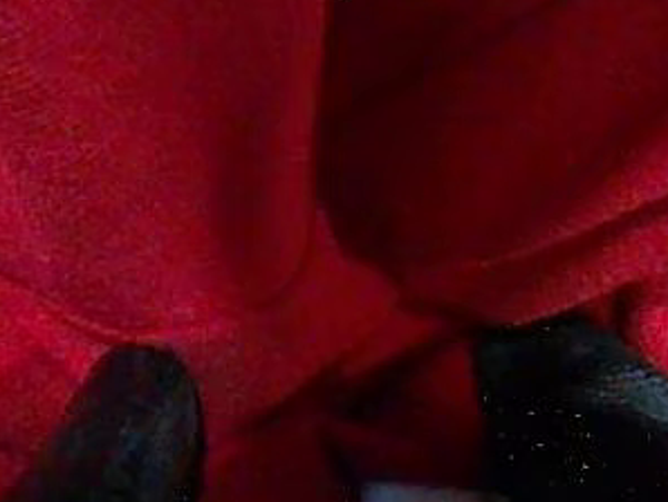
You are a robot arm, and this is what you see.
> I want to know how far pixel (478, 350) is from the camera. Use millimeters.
90 mm
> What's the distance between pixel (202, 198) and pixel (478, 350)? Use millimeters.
31 mm
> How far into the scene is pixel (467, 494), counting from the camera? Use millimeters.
90 mm
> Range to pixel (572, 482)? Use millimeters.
75 mm
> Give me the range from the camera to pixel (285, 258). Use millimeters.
93 mm
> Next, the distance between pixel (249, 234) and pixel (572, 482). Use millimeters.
37 mm
